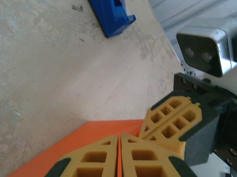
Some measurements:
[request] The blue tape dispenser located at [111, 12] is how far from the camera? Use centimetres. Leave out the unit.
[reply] 31.4
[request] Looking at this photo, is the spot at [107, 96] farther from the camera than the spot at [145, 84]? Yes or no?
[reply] no
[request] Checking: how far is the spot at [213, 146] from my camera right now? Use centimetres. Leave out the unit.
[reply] 14.1
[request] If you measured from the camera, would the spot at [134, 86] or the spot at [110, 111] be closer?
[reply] spot at [110, 111]
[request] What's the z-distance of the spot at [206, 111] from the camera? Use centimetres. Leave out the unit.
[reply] 12.1
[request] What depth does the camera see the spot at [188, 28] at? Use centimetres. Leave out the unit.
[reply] 12.2
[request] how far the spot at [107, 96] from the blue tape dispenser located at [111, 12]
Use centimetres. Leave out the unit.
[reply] 18.4
